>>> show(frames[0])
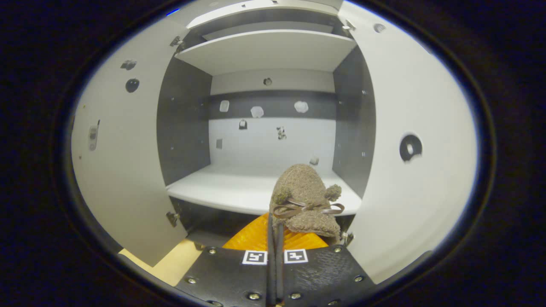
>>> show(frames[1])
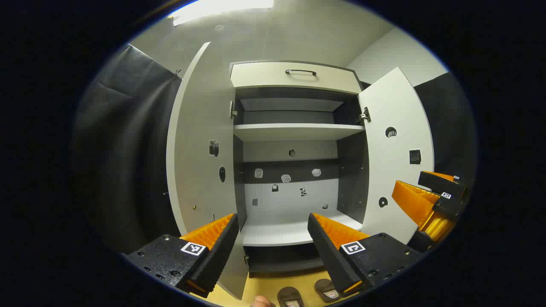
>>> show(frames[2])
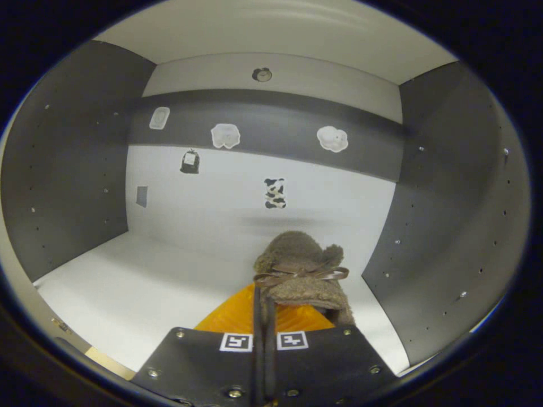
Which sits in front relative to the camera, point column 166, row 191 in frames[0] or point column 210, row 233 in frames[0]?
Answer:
Point column 166, row 191 in frames[0].
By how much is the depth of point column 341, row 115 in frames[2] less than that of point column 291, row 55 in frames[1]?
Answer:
1184 mm.
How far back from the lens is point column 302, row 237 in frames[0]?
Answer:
94 mm.
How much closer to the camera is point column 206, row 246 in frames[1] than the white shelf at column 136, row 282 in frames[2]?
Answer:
103 mm.
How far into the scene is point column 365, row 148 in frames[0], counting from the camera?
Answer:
252 mm.
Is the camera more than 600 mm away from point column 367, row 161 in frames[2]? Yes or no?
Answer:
No.
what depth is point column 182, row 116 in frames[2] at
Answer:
240 mm.
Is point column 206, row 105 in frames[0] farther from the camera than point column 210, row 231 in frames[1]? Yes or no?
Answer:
Yes.
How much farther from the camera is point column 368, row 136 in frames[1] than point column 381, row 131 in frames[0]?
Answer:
221 mm.
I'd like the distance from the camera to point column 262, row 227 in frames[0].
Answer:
110 mm.
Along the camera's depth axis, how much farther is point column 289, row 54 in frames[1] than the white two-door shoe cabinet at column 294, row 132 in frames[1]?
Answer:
869 mm.
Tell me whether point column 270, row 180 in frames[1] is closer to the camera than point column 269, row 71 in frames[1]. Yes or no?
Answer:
No.
